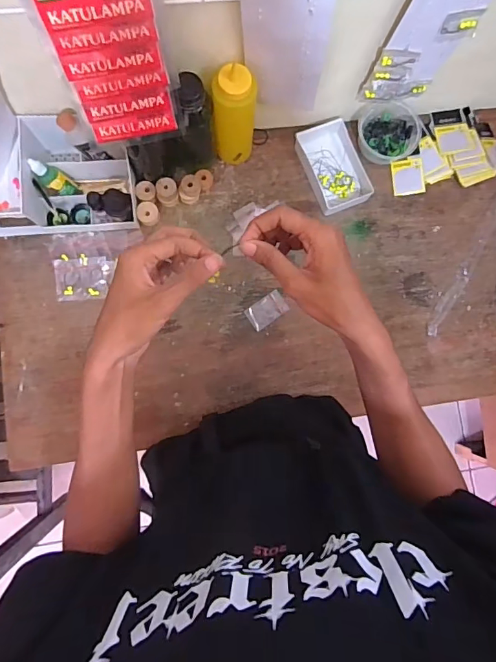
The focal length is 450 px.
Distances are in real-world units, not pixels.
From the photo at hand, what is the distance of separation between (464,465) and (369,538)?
1.277 m

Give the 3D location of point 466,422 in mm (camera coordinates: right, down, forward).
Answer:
(702, 292, 1419)

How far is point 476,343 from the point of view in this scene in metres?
0.725

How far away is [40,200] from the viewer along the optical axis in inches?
26.15

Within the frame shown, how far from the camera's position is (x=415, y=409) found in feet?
1.312

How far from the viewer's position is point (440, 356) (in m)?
0.716

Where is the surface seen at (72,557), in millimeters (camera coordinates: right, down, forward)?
(-157, 202, 417)

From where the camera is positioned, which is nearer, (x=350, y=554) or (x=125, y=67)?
(x=350, y=554)

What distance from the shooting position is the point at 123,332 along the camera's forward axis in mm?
376

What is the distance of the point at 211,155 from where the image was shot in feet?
2.255

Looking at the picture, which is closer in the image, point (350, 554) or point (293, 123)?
point (350, 554)

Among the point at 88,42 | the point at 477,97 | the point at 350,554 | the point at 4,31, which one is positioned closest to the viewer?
the point at 350,554

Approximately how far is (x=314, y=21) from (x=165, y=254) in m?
0.311

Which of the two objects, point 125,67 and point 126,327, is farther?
point 125,67

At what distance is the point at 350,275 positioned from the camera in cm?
37.0

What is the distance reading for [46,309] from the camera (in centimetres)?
69.8

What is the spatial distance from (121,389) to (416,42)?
0.541 m

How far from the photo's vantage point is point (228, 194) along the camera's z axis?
73.0cm

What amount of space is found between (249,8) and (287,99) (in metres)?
0.172

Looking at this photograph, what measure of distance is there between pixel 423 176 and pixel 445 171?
3.9 cm

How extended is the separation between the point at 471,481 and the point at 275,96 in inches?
52.51

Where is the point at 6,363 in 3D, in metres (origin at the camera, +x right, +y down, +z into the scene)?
(-0.363, 0.048, 0.690)

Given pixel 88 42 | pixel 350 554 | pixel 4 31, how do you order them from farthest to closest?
pixel 4 31 > pixel 88 42 > pixel 350 554
